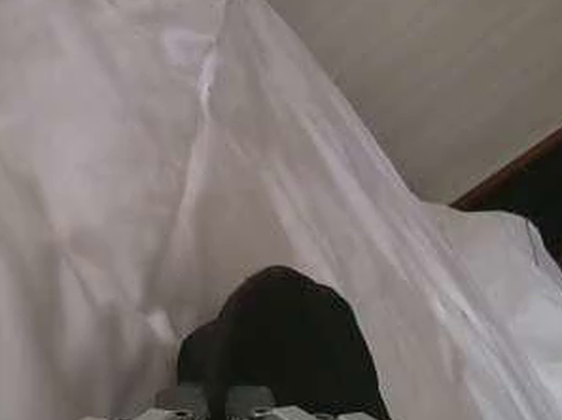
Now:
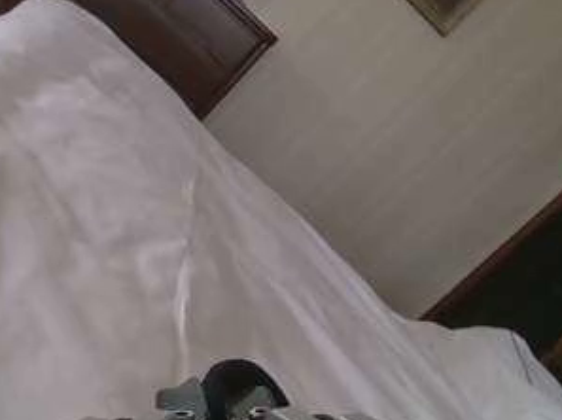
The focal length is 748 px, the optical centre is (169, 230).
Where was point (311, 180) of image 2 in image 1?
[338, 66]
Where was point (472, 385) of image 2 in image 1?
[479, 264]
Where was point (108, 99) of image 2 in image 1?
out of view
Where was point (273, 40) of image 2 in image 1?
out of view
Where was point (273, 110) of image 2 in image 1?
out of view
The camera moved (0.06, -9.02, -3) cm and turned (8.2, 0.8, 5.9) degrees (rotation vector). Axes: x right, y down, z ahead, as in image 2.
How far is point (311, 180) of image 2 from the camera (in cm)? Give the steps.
Match in image 1: (338, 66)
Lens distortion: small
With the camera's turn undone = (338, 66) rotated by (-8.2, -0.8, -5.9) degrees = (312, 160)
Parallax in y = 160 - 180 = -20 px
Pixels from centre = 160 - 230 = -70 px
Depth = (focal length * move down - pixels from centre * move ahead) / parallax = (748 * (-9.02) - (-70) * (-3)) / (-20) = (-6746.96 - 210) / (-20) = -6956.96 / (-20) = 347.8 cm
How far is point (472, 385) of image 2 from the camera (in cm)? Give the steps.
Match in image 1: (479, 264)
Lens distortion: small
With the camera's turn undone = (479, 264) rotated by (-8.2, -0.8, -5.9) degrees = (478, 340)
Parallax in y = 340 - 385 = -45 px
Pixels from centre = 340 - 230 = 110 px
Depth = (focal length * move down - pixels from centre * move ahead) / parallax = (748 * (-9.02) - 110 * (-3)) / (-45) = (-6746.96 - (-330)) / (-45) = -6416.96 / (-45) = 142.6 cm
